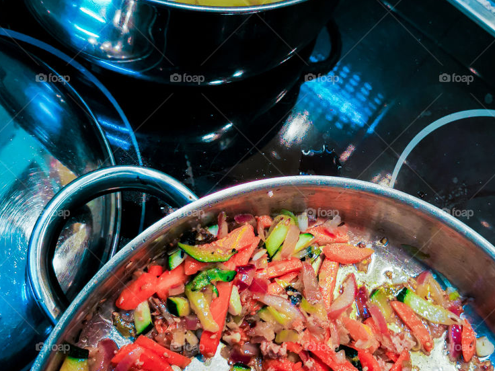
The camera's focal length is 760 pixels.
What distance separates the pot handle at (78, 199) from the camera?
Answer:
35.1 centimeters
